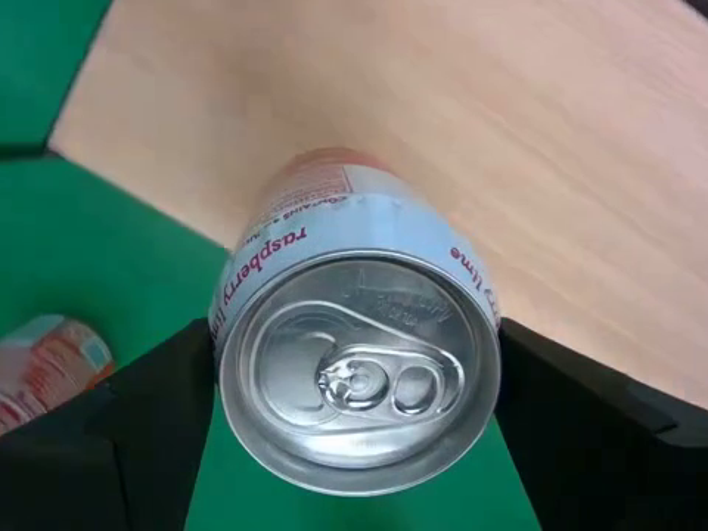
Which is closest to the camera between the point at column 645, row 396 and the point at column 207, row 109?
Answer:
Looks like the point at column 645, row 396.
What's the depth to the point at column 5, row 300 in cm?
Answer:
Around 26.6 centimeters.
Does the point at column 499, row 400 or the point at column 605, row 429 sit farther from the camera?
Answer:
That's the point at column 499, row 400.
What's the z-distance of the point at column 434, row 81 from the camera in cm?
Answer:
Somewhere near 21.4 centimeters.
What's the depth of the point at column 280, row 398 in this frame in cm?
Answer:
9.7 centimeters, roughly.
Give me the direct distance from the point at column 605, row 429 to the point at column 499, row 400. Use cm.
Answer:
approx 3.1 centimeters
